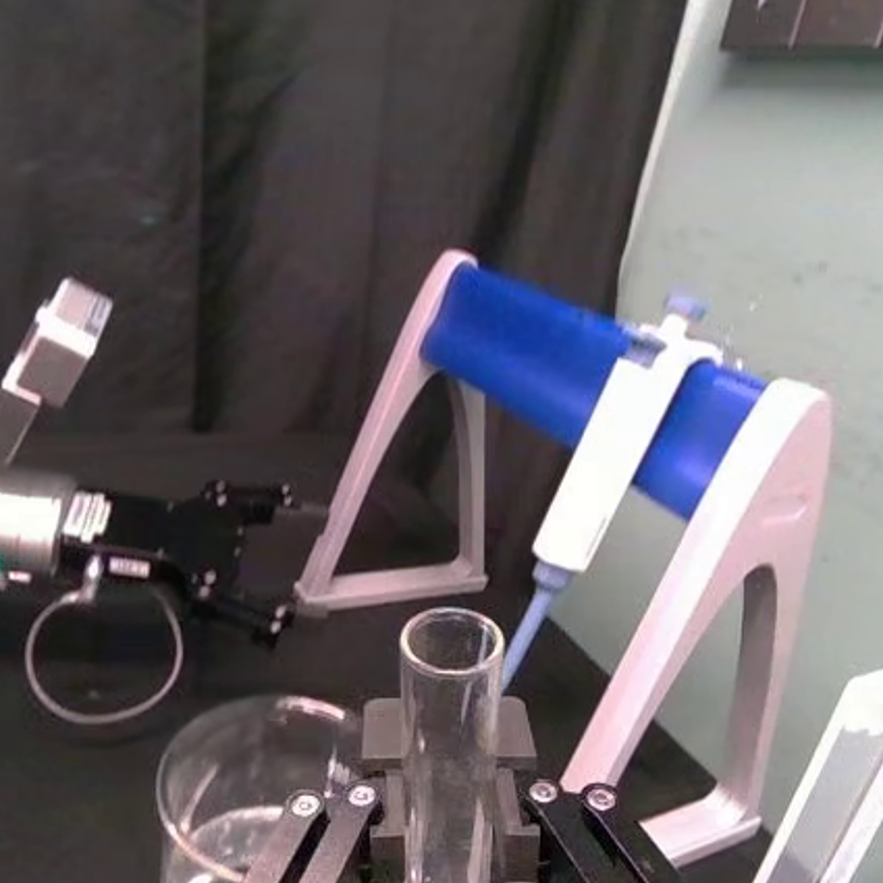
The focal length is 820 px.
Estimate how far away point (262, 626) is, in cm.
45.6
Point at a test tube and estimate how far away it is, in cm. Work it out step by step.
Position in the image: (451, 647)
Endpoints: (404, 748), (495, 748)
Size in the image = 495 - 404 = 91 px
Real size ≈ 1.5 cm
Distance = focal length · real size / size in the image = 820 · 1.5 / 91 = 13.5 cm
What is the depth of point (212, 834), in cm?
32.7
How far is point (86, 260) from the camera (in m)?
0.829
